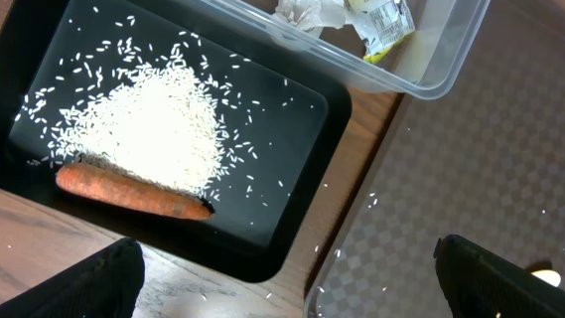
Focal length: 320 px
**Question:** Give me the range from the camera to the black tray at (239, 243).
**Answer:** ~304 mm

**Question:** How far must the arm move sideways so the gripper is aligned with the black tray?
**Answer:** 44 mm left

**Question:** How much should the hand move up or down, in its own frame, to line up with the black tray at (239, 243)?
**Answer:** 150 mm down

